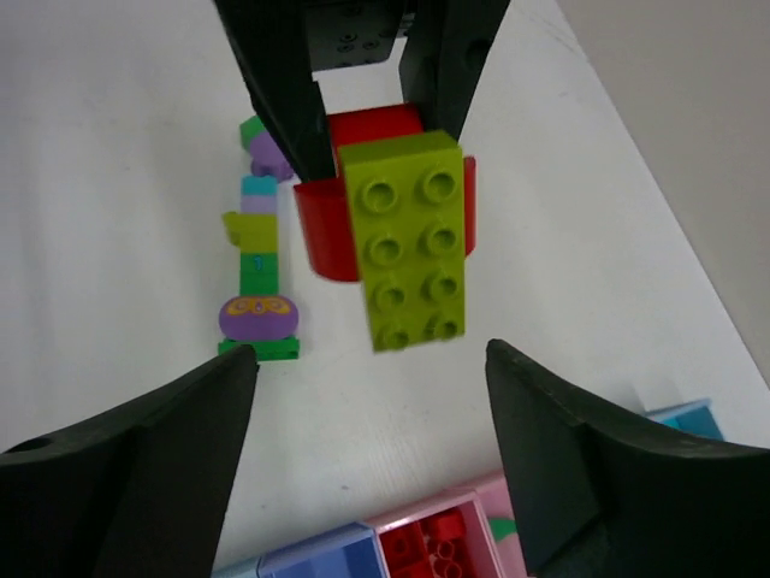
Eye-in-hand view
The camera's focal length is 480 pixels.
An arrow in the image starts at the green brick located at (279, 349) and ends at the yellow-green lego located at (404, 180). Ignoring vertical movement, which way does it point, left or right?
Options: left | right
right
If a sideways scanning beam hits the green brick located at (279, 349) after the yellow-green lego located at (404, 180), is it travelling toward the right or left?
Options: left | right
left
